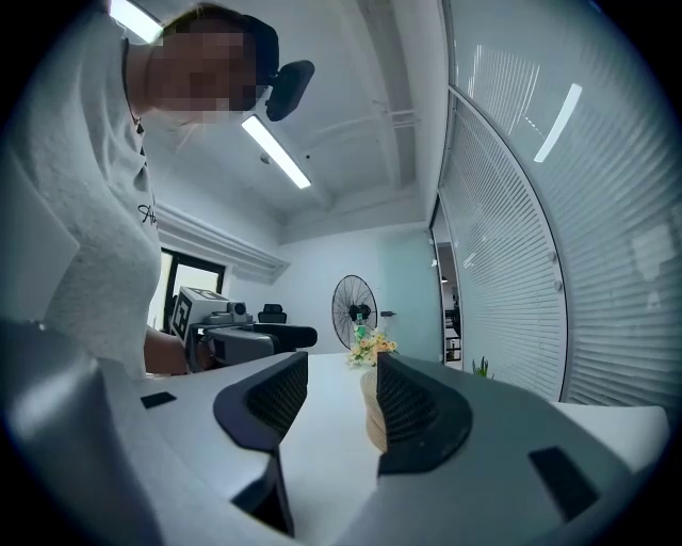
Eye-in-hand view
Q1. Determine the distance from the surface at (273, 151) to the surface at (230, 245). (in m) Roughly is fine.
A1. Roughly 1.6 m.

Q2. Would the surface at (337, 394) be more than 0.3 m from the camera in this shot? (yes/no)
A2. Yes.

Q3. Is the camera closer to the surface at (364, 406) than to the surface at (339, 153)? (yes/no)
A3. Yes.

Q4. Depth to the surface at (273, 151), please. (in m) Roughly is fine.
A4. Roughly 1.6 m.

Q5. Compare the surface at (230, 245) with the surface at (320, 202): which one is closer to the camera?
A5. The surface at (230, 245).

